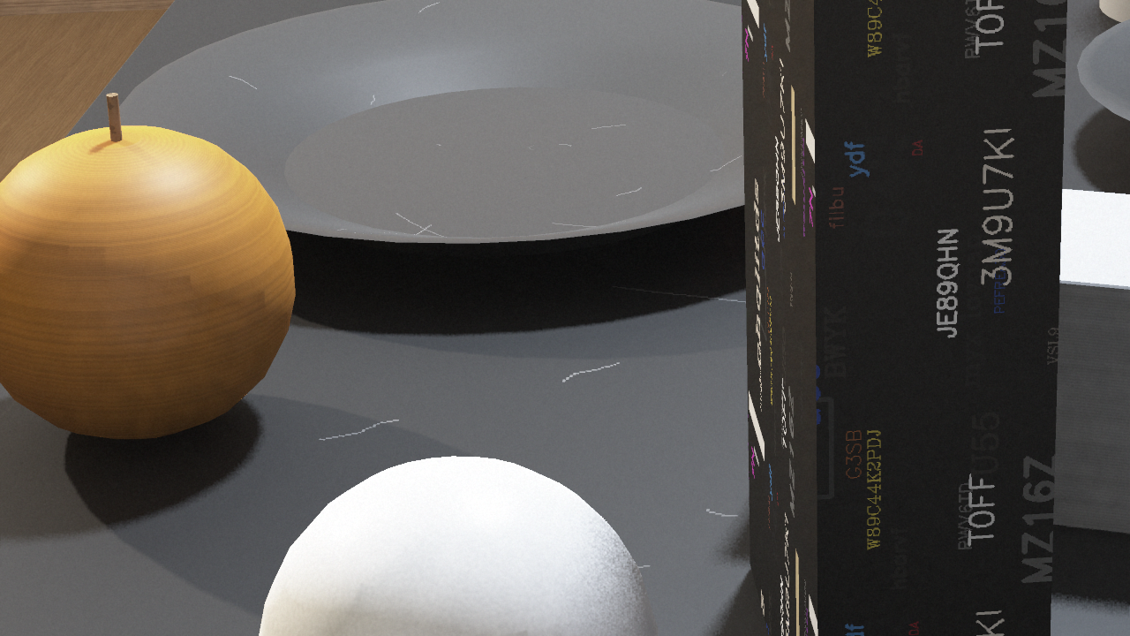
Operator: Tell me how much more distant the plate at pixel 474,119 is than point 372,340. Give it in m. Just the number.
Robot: 0.131
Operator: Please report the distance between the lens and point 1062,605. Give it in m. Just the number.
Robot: 0.594
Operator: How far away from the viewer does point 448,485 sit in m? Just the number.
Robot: 0.499
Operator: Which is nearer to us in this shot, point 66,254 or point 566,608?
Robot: point 566,608
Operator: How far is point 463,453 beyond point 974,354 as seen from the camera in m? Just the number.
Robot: 0.175
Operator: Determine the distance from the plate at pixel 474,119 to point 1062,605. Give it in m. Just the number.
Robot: 0.310
